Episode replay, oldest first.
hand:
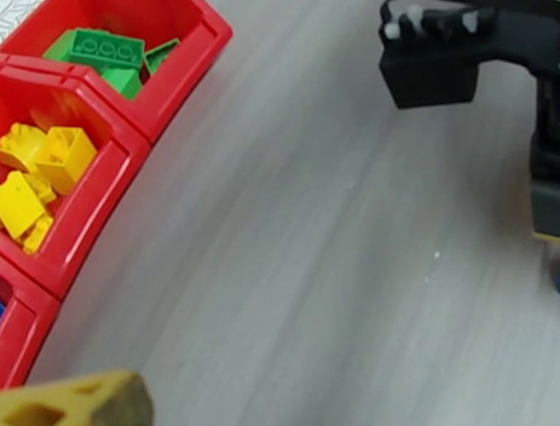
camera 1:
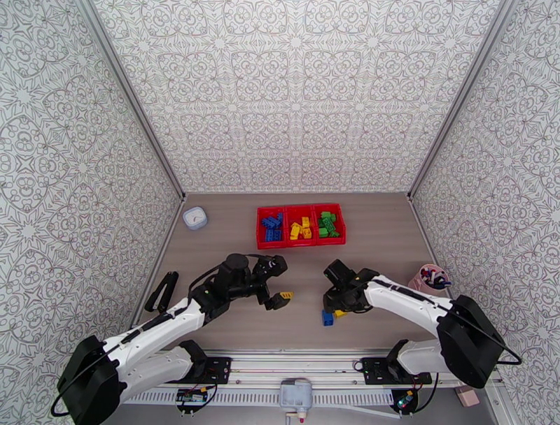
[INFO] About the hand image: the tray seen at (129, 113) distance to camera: 324 mm
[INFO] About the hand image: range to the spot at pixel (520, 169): 302 mm
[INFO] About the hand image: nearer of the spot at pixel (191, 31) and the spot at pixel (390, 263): The spot at pixel (390, 263)
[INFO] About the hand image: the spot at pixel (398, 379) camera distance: 251 mm
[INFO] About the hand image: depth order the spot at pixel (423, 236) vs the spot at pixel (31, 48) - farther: The spot at pixel (31, 48)
